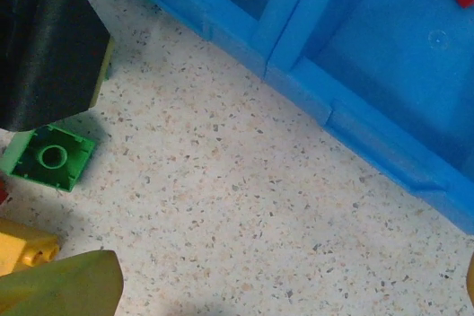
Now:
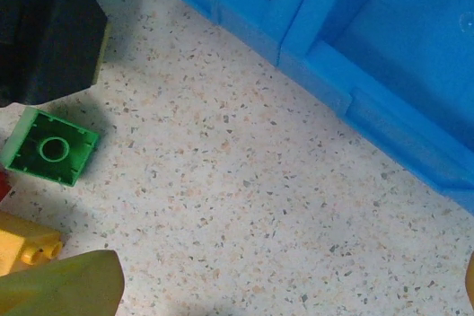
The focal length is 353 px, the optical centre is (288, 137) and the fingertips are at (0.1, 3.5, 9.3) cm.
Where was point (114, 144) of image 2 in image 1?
[109, 151]
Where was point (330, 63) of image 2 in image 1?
[313, 77]
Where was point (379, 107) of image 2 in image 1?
[357, 117]
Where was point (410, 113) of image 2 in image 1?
[384, 122]
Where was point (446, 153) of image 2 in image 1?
[417, 158]
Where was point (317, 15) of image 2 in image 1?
[301, 35]
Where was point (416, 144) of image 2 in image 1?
[389, 149]
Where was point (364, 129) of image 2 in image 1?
[343, 137]
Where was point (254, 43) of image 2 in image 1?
[242, 58]
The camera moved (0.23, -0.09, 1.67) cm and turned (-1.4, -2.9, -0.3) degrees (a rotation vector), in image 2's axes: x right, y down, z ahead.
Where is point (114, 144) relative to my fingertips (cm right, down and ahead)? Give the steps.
Same point in image 1: (109, 151)
Lens distortion: small
With the camera's turn undone = (109, 151) rotated by (1.4, 2.9, 0.3) degrees = (131, 141)
Disparity in x = 131 - 114 = 17 px
Pixels from centre = 131 - 288 = -157 px
Depth = (focal length × move right - pixels from centre × move ahead) / disparity = (353 × 0.23 - (-157) × 1.67) / 17 = (81.19 - (-262.19)) / 17 = 343.38 / 17 = 20.2 cm
Right of the camera = (x - centre x) × depth / focal length = (114 - 288) × 20.2 / 353 = -10.0 cm
Down from the camera = (y - centre y) × depth / focal length = (144 - 137) × 20.2 / 353 = 0.4 cm
From the fingertips = (right, down, depth) - fingertips = (-10.0, 0.4, 20.2) - (0.1, 3.5, 9.3) = (-10.1, -3.1, 10.9) cm
Between the fingers? no
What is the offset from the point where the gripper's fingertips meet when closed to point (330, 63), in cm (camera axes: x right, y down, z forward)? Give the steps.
Same point in image 1: (313, 77)
Lens distortion: small
With the camera's turn undone = (313, 77) rotated by (1.4, 2.9, 0.3) degrees = (332, 68)
Disparity in y = 68 - 63 = 5 px, too small to triangulate
Depth by eye ≈ 16.0 cm
Right of the camera = (x - centre x) × depth / focal length = (330 - 288) × 16.0 / 353 = 1.9 cm
Down from the camera = (y - centre y) × depth / focal length = (63 - 137) × 16.0 / 353 = -3.4 cm
From the fingertips = (right, down, depth) - fingertips = (1.9, -3.4, 16.0) - (0.1, 3.5, 9.3) = (1.8, -6.9, 6.7) cm
Between the fingers? no
